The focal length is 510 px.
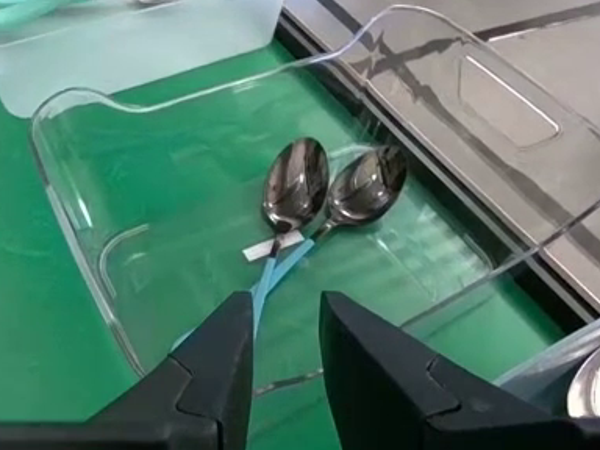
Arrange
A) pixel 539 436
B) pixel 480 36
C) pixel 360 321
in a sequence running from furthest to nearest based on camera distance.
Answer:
pixel 480 36 > pixel 360 321 > pixel 539 436

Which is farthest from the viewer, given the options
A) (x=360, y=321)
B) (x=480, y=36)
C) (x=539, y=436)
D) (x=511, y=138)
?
(x=480, y=36)

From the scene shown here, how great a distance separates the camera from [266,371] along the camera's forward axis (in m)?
0.273

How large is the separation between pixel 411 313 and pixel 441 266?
0.139 feet

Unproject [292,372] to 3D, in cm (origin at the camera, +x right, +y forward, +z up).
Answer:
(-0.4, 27.5, -8.0)

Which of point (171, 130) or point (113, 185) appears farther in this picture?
point (171, 130)

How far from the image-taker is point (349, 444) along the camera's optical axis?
89 mm

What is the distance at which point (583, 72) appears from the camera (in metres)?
2.105

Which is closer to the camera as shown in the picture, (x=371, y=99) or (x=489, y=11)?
(x=371, y=99)

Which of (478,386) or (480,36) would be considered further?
(480,36)

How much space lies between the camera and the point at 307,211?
315 millimetres

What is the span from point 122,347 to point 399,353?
8.56 inches

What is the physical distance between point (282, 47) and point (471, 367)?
31.0cm

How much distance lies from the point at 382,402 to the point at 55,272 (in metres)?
0.263

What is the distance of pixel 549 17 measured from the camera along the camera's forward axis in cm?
233.4

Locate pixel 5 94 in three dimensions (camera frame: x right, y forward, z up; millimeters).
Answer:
(-205, 337, 91)

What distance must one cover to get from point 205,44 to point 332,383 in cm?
36.7

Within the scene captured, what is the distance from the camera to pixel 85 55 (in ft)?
1.137

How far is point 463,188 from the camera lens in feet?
1.189

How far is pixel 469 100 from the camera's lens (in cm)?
32.6

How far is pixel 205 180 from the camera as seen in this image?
35.0 cm

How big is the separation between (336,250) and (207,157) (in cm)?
11.7

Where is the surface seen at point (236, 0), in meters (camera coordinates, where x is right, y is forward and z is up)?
(-0.050, 0.397, 0.175)
